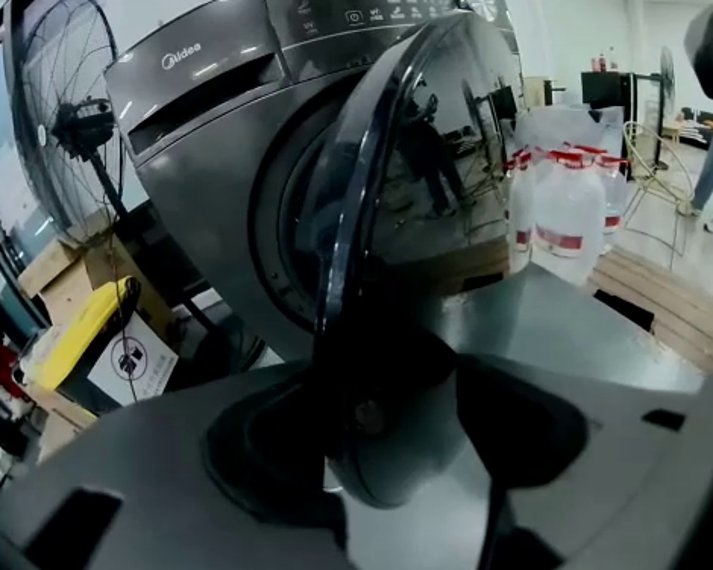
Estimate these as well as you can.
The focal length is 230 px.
Question: At what distance from the camera does the spot at (282, 243) appear?
Answer: 304 millimetres

Question: From this vantage point, how far off is the spot at (314, 106)?
Answer: 206 millimetres

Question: Any idea how far the spot at (571, 246) is from the spot at (217, 320)?
Answer: 1676 millimetres

Question: Estimate how far from the lens the spot at (348, 68) is.
Answer: 186 millimetres

Question: Find the depth of the spot at (571, 246).
Answer: 587 millimetres

